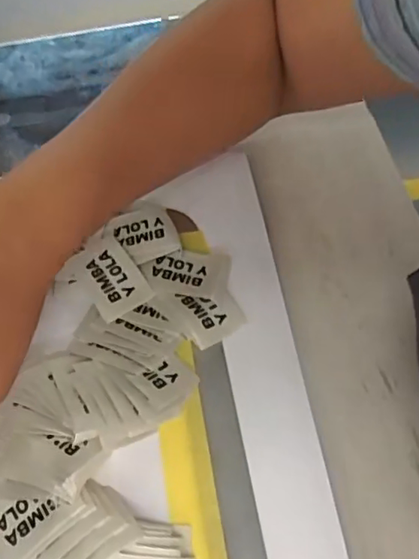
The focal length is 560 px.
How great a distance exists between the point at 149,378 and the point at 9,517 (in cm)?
9.8

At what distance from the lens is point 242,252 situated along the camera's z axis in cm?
35.0

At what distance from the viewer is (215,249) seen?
350 millimetres

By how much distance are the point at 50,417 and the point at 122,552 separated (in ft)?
0.232

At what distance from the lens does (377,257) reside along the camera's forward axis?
375mm

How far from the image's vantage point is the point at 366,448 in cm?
31.2

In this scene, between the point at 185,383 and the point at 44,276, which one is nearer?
the point at 44,276

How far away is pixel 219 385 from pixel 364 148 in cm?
20.5

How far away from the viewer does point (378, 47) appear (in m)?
0.289

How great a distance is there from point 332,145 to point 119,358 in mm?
220

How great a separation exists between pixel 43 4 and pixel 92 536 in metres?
0.442

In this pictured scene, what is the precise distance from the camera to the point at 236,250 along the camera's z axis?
0.350 meters

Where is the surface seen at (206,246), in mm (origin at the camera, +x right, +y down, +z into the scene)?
(-3, -20, 350)

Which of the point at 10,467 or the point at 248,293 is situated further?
the point at 248,293

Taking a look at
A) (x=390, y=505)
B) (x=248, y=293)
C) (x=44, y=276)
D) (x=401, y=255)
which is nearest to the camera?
(x=44, y=276)

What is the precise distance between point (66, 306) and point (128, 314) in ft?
0.130

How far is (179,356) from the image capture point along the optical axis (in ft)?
1.011

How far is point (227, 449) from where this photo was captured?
0.293m

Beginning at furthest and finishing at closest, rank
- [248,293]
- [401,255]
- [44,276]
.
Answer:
[401,255]
[248,293]
[44,276]

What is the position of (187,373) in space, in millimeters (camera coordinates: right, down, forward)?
(-13, 51, 306)

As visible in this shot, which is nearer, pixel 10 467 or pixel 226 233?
pixel 10 467

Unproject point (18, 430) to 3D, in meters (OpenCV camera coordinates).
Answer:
(-0.097, 0.077, 0.273)

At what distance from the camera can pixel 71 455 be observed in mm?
268
